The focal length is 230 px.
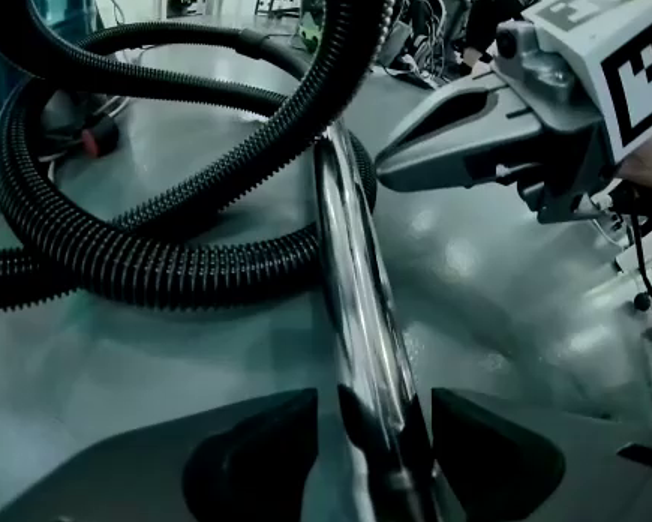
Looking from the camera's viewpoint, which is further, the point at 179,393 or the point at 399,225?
the point at 399,225

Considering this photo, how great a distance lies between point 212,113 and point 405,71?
32.82 inches

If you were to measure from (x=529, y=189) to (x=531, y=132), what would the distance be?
6.3 centimetres

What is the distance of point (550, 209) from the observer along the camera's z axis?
0.119m

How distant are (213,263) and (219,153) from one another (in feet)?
0.608

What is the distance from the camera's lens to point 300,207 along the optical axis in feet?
0.804

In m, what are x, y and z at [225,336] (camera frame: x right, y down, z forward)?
(-0.078, 0.056, 0.167)

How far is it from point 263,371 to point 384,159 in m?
0.175

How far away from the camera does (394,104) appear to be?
1.875ft

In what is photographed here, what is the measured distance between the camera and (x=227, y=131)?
31.1 cm

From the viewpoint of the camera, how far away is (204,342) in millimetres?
162

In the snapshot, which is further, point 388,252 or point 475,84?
point 388,252

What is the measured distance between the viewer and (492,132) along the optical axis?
0.094 m

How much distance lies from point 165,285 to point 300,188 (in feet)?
0.558

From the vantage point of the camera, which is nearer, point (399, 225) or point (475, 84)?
point (475, 84)

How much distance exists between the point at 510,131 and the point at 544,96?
36mm

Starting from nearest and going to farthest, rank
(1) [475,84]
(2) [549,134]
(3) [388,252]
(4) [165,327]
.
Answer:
(2) [549,134] → (1) [475,84] → (4) [165,327] → (3) [388,252]

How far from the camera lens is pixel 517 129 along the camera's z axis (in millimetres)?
84

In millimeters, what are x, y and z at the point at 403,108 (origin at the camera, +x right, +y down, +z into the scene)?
(202, -442, 563)

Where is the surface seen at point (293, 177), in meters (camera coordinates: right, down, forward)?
(-0.041, -0.099, 0.269)

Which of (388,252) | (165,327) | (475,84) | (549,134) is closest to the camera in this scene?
(549,134)

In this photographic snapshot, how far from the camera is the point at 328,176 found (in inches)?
5.79

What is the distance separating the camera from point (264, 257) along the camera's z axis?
6.85 inches
